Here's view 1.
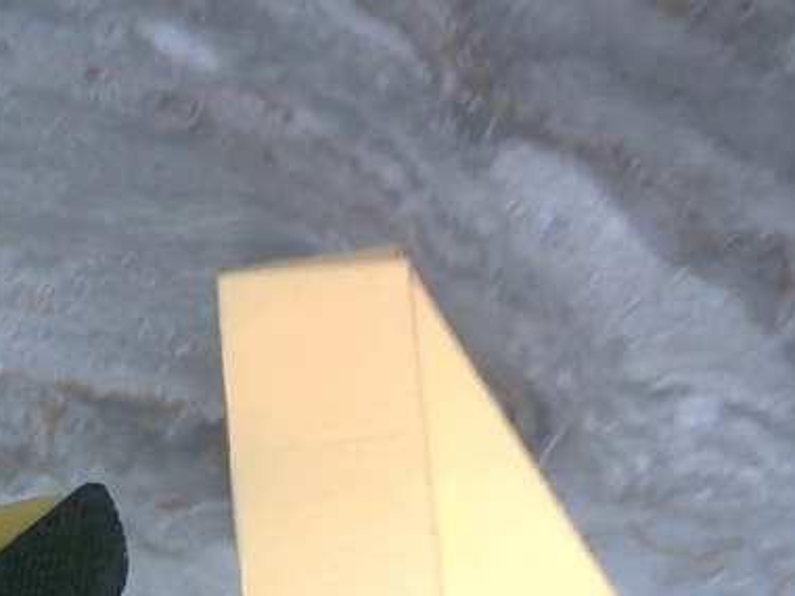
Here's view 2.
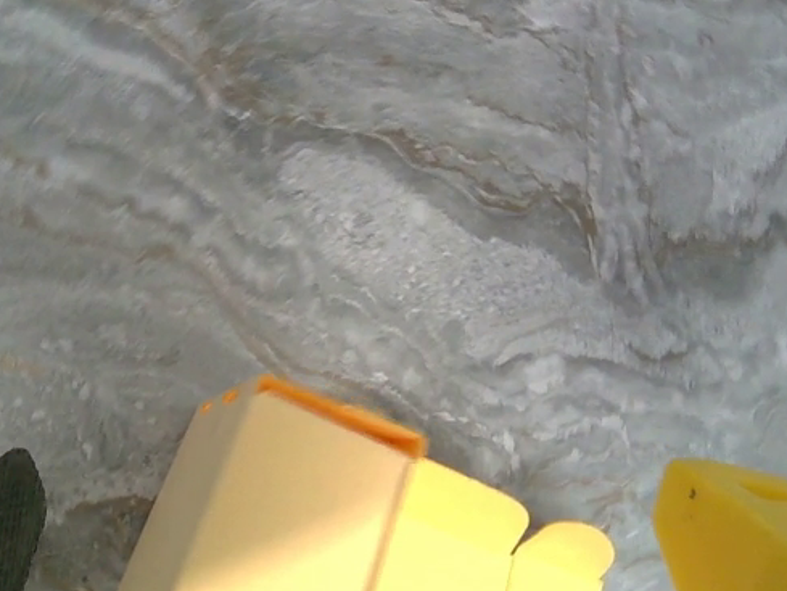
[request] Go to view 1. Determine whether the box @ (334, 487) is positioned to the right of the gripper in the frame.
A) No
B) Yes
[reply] A
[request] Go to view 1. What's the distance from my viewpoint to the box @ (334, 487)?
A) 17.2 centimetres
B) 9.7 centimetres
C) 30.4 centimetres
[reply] A
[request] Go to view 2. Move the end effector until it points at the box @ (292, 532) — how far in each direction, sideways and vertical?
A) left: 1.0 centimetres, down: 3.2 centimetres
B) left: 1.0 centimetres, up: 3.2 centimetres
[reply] A
